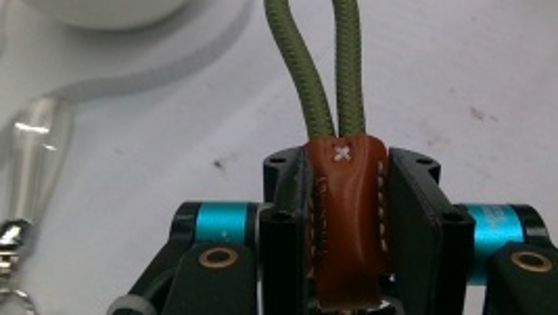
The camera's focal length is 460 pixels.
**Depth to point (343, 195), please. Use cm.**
9.3 centimeters

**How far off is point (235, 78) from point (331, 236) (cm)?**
20.1 centimeters

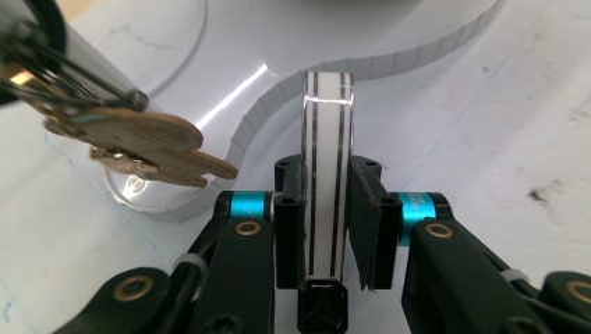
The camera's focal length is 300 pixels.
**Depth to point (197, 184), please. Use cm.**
11.1 centimeters

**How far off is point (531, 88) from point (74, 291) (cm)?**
21.2 centimeters

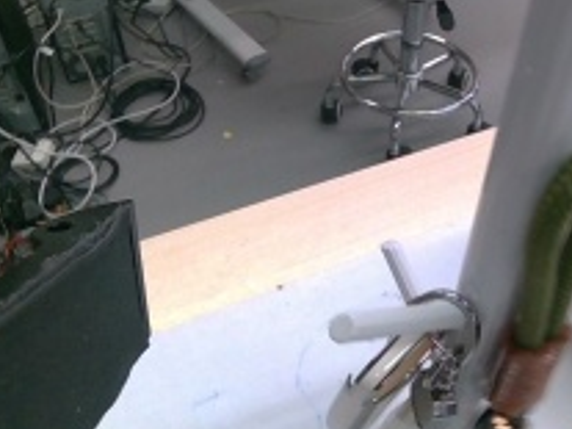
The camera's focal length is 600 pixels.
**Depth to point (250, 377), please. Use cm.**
31.0 centimeters

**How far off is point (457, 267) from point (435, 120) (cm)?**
113.6 centimeters

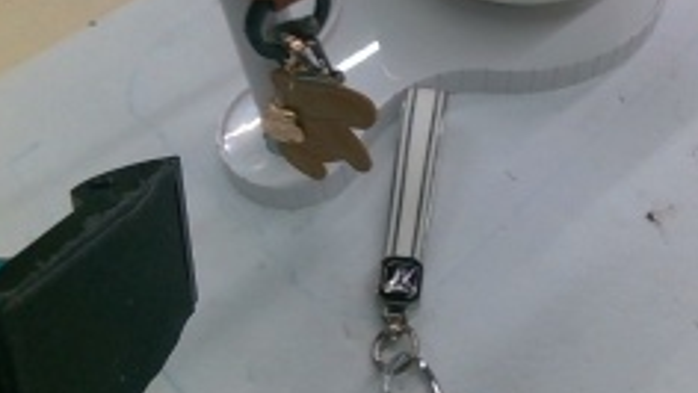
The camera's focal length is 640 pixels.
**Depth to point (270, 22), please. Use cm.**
17.4 centimeters

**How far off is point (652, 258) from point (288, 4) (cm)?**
16.3 centimeters

